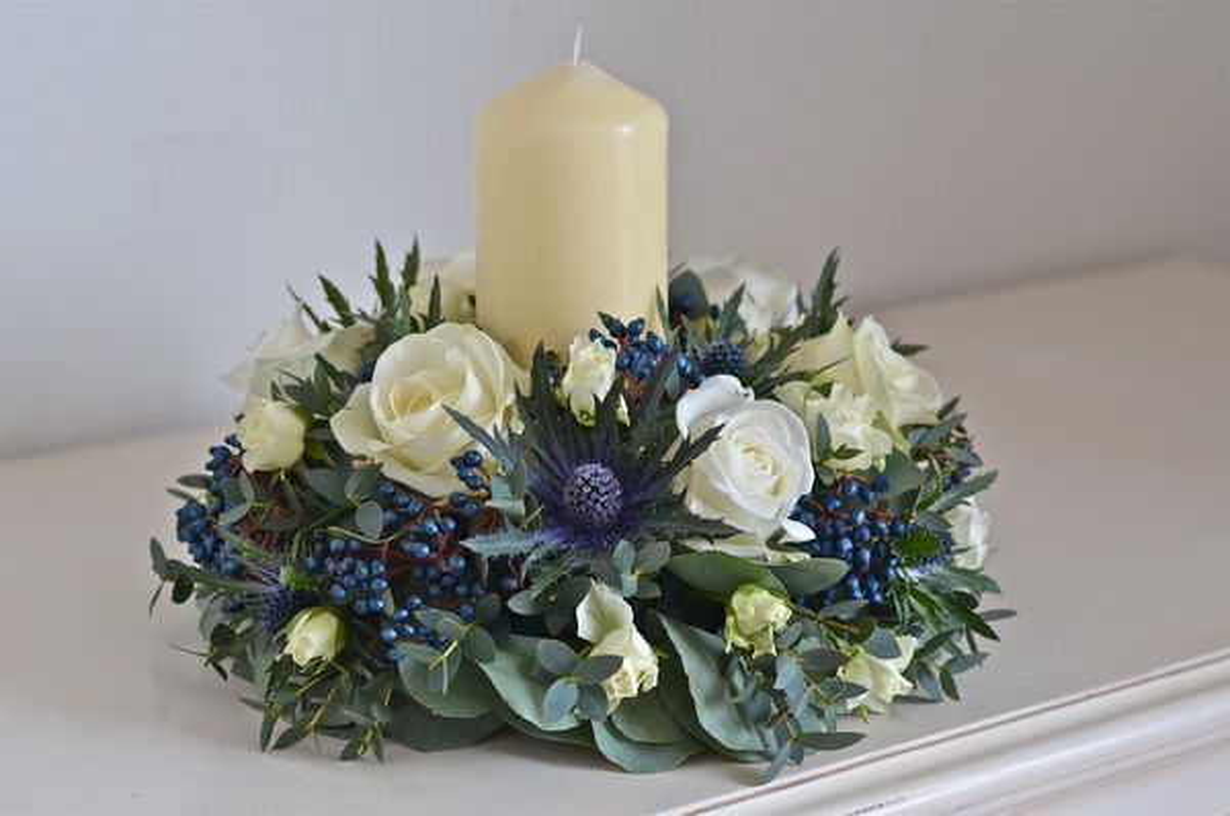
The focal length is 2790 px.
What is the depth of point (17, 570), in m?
1.175
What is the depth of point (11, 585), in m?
1.157
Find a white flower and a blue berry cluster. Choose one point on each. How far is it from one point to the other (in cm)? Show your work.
White flower: pixel (423, 402), depth ~ 98.9 cm
Blue berry cluster: pixel (208, 515), depth ~ 102.9 cm
Gap in the image plane ~ 9.2 cm
Depth gap = 102.9 - 98.9 = 4.0 cm
Straight-line distance = sqrt(gap in the image plane**2 + depth gap**2) = sqrt(9.2**2 + 4.0**2) = 10.0 cm
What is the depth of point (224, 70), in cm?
135.8
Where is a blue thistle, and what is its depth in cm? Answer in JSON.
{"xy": [603, 466], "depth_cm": 97.4}
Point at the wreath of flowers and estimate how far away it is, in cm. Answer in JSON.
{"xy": [589, 527], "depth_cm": 96.8}
